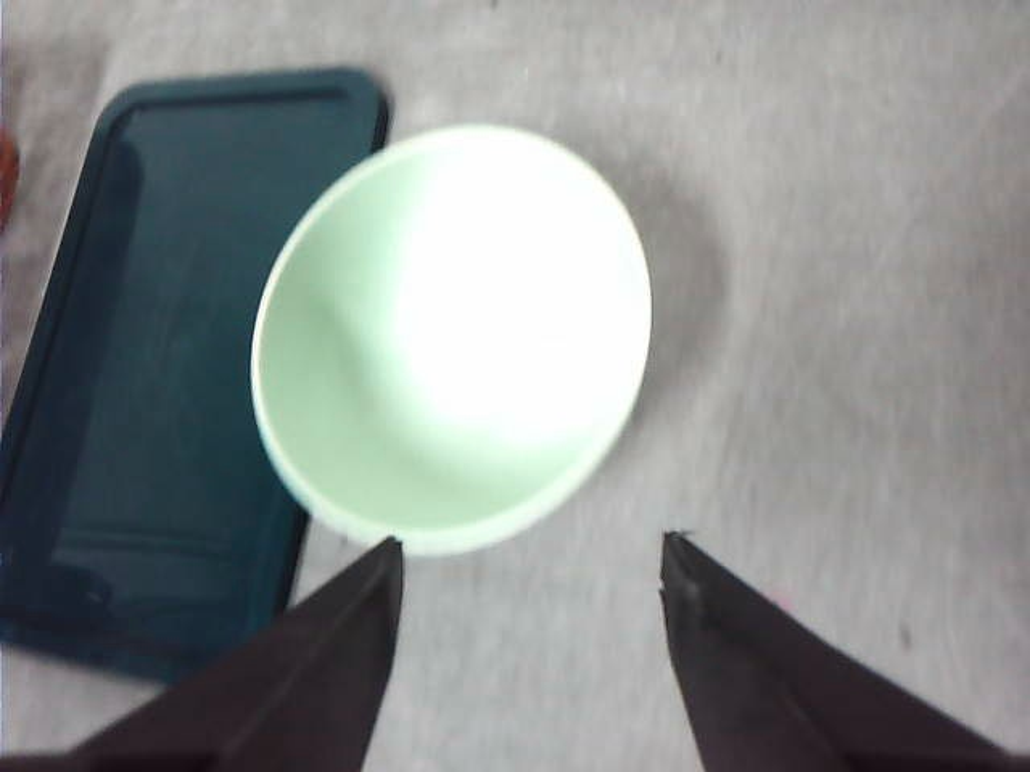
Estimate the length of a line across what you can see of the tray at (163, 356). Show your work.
Real size ~ 26.8 cm
Edges: (114, 671), (237, 76)
Apparent size = sqrt((237 - 114)**2 + (671 - 76)**2) = 608 px
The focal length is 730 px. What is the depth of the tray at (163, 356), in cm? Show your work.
Depth = focal length * real size / apparent size = 730 * 26.8 / 608 = 32.2 cm
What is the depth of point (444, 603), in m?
0.26
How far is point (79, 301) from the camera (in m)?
0.34
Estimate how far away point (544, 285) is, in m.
0.29
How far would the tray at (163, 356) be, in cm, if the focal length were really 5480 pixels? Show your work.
Depth = focal length * real size / apparent size = 5480 * 26.8 / 608 = 241.6 cm
